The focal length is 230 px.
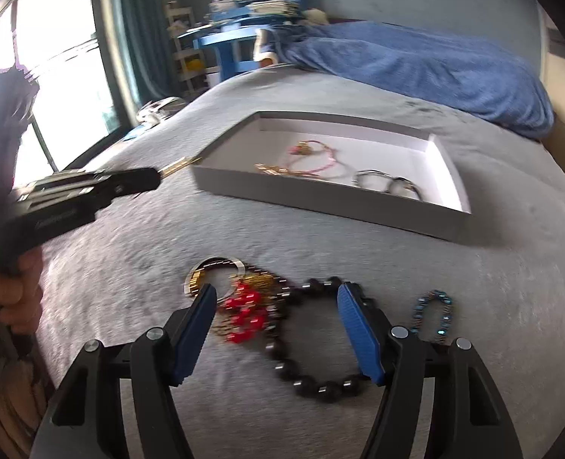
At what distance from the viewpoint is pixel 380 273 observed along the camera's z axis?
16.8 cm

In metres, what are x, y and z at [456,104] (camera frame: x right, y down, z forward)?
(0.658, -0.467, 0.591)

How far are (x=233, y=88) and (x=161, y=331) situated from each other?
709 millimetres

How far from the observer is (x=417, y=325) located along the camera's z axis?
13.4 cm

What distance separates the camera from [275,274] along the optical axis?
0.573 ft

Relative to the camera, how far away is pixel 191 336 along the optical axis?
78 millimetres

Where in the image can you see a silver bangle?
(210, 277)

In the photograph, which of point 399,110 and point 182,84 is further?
point 182,84

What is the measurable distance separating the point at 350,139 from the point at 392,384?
34.0 cm

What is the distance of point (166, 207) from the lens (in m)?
0.245

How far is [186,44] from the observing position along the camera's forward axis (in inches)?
57.99

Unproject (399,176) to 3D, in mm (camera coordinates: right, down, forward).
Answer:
(144, -65, 255)

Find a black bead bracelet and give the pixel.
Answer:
(316, 385)

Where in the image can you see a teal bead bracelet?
(435, 315)

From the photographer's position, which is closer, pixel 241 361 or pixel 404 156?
pixel 241 361

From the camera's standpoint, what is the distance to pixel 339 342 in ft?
0.441

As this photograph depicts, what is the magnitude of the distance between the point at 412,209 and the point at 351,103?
1.398 ft

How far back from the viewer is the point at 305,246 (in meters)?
0.193

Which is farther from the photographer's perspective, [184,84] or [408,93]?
[184,84]

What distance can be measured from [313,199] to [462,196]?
0.505 feet
